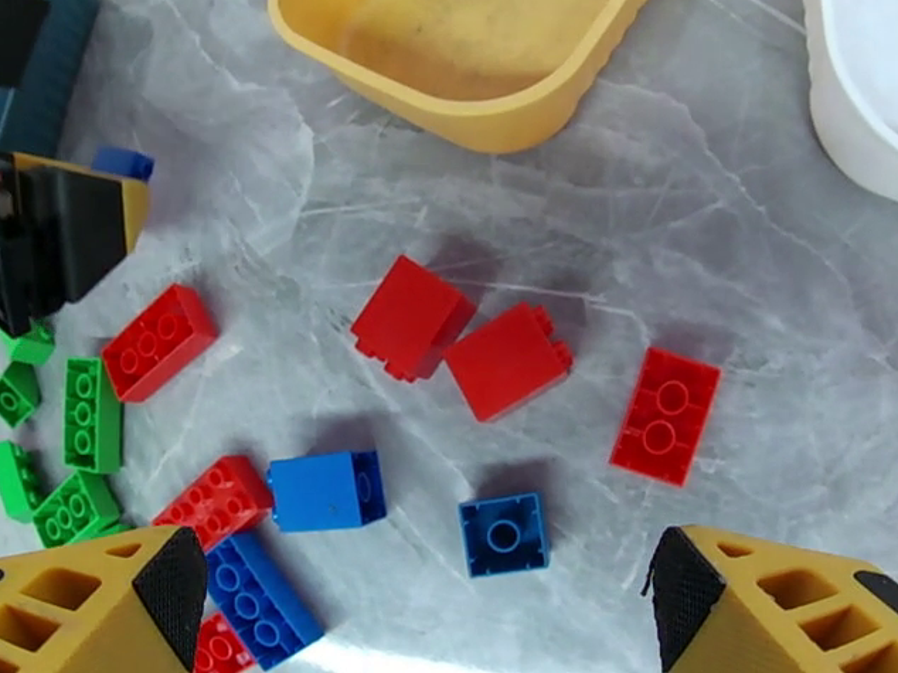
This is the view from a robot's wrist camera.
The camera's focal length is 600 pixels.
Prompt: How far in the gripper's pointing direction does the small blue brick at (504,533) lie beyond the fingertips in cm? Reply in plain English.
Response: Around 9.1 centimetres forward.

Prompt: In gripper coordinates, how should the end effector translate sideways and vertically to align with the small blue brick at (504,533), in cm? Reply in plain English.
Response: Move 3.1 centimetres to the right and 11.1 centimetres down.

